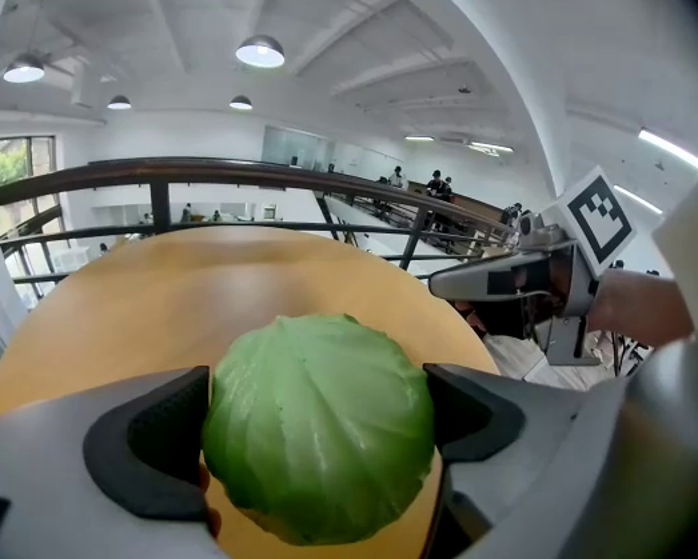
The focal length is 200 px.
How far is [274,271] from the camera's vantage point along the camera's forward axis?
1.522 ft

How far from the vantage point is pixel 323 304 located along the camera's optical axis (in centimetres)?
40.9

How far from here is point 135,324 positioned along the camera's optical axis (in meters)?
0.214

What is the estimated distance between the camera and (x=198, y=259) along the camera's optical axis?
41.4 cm

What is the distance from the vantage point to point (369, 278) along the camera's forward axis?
1.827 ft

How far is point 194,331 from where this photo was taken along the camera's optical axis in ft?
0.838

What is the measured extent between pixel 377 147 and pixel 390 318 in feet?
25.941

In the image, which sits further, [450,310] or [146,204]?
[146,204]

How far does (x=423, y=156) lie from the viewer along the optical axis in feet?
21.042

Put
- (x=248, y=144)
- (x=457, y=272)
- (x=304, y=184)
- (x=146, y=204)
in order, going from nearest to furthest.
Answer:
1. (x=457, y=272)
2. (x=304, y=184)
3. (x=146, y=204)
4. (x=248, y=144)

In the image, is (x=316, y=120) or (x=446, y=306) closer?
(x=446, y=306)

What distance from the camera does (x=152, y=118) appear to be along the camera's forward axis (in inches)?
111.46

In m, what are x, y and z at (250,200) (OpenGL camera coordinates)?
(-2.946, 2.401, -5.328)

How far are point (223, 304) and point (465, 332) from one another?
0.524 metres

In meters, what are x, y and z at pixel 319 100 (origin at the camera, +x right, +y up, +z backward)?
(-0.721, 5.584, -4.897)

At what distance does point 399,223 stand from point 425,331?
4.902 m

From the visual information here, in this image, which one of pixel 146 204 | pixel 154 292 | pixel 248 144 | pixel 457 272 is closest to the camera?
pixel 457 272

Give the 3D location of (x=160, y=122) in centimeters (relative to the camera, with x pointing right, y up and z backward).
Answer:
(-494.0, 431.4, -304.1)

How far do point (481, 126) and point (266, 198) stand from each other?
651.3cm

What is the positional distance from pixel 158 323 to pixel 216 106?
6887 mm

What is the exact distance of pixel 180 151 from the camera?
3888 mm

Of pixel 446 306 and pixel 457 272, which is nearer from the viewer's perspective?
pixel 457 272

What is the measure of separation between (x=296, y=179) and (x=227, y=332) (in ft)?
2.057
